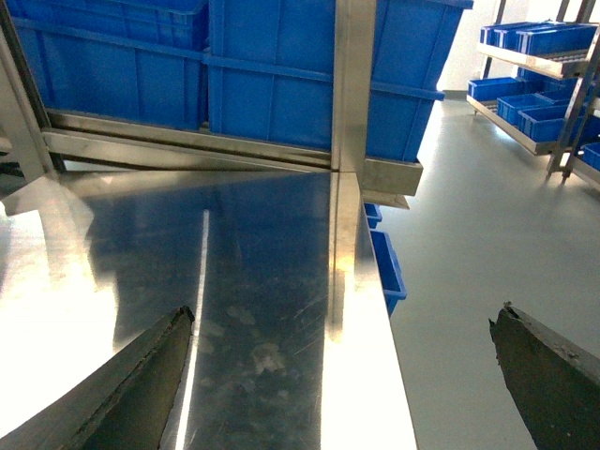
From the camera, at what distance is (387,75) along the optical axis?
28.71 inches

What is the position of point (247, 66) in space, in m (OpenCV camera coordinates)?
(-0.113, -0.323, 0.722)

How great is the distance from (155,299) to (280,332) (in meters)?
0.152

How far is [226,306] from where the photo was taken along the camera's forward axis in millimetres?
413

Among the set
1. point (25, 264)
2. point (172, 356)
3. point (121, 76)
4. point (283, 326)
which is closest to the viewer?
point (172, 356)

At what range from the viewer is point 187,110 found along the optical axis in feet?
2.750

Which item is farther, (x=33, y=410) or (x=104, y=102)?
(x=104, y=102)

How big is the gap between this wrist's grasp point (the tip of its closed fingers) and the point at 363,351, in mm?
276

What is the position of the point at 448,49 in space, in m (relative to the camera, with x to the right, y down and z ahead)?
(0.264, -0.342, 0.692)

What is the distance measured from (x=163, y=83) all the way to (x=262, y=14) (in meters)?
0.271

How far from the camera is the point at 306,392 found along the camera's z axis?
318 mm

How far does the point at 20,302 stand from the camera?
16.21 inches

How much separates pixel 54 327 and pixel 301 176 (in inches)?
18.84

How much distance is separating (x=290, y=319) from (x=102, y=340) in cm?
18.5

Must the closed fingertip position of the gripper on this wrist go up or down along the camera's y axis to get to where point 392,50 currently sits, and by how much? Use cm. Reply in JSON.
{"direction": "up", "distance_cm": 36.9}

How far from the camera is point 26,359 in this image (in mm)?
345

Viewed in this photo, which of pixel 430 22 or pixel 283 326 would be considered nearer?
pixel 283 326

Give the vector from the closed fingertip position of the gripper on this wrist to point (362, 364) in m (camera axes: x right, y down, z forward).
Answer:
(0.043, 0.097, 0.244)

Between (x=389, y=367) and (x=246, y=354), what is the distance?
133 mm

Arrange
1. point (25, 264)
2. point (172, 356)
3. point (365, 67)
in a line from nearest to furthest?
1. point (172, 356)
2. point (25, 264)
3. point (365, 67)

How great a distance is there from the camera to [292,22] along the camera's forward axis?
689 millimetres

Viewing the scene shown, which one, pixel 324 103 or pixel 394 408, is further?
pixel 324 103

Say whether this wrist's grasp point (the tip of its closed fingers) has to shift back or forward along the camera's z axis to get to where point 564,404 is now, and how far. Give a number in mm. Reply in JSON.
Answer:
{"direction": "back", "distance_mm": 28}

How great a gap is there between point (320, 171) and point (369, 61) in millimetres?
225

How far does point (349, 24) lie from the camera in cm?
61.5

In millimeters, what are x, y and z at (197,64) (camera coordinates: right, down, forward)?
(-227, -356, 785)

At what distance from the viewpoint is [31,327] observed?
0.379 m
